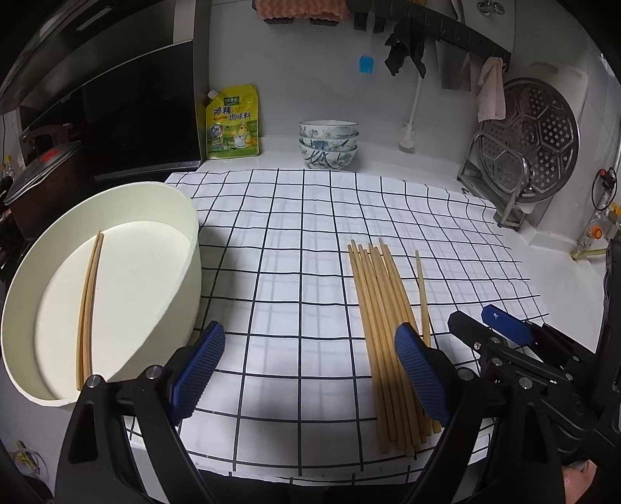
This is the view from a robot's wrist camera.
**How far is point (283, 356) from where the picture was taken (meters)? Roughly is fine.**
0.19 m, roughly.

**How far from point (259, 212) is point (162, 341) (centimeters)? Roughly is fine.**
About 25 cm.

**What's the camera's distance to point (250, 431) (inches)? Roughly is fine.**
About 6 in from the camera.

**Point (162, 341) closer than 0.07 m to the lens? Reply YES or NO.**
NO.

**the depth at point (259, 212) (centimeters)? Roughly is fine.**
Estimated at 34 cm.

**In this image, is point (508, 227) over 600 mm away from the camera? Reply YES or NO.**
NO.

